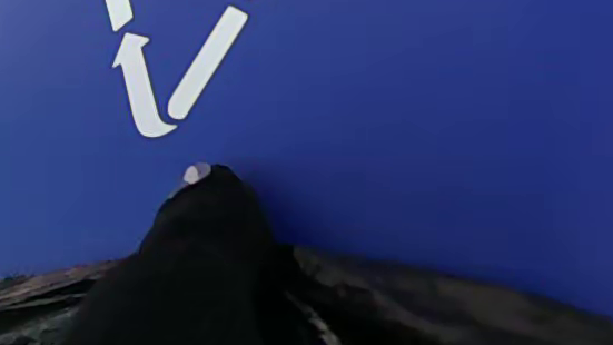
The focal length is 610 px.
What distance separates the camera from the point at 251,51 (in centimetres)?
13.1

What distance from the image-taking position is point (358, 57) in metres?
0.115

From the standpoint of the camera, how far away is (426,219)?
0.099 m

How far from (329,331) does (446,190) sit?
3.1cm

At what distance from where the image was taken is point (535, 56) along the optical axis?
101mm

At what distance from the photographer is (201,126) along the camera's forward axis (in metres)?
0.132

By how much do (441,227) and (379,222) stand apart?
0.035 ft

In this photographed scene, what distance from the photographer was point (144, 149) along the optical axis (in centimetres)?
14.0

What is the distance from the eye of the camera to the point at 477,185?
0.097 m

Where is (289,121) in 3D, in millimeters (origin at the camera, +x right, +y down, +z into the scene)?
(-3, -10, 120)

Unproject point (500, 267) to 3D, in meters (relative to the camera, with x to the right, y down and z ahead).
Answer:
(0.030, 0.015, 0.094)

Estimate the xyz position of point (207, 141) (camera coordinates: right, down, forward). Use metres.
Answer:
(-0.021, -0.006, 0.130)

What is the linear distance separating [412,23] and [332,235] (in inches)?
1.59

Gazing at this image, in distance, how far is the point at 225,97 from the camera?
0.131 metres

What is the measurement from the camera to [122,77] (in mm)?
153
